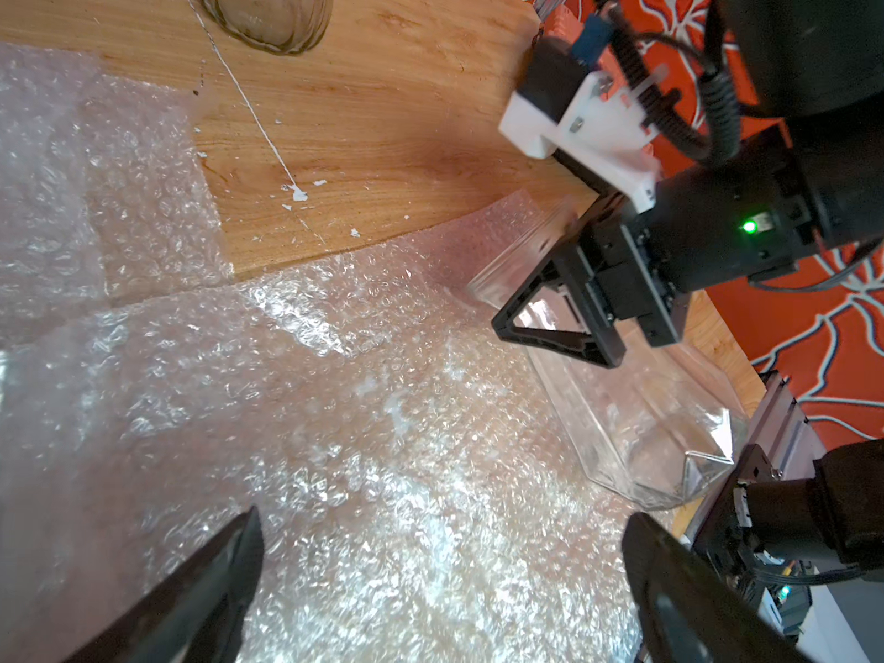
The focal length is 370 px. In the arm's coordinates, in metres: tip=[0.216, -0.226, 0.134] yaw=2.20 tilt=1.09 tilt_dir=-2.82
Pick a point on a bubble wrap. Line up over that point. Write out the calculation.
Bubble wrap: pixel (66, 217)
Spot straight below the gripper: (327, 542)
Gap right in the picture: about -0.146 m
Gap up in the picture: about 0.124 m
Picture right, in the arm's axes = (cos(yaw), sin(yaw)) = (cos(2.20), sin(2.20)) = (-0.589, 0.808)
Picture up, in the arm's axes = (-sin(yaw), cos(yaw)) = (-0.808, -0.589)
Move = gap right * picture right + gap up * picture up = -0.146 * (-0.589, 0.808) + 0.124 * (-0.808, -0.589) = (-0.014, -0.191) m
Target = tip + move = (0.216, -0.226) + (-0.014, -0.191) = (0.202, -0.417) m
Distance to move = sqrt((-0.014)^2 + (-0.191)^2) = 0.192 m
Already lined up (within 0.02 m)? 0.192 >= 0.02, so no
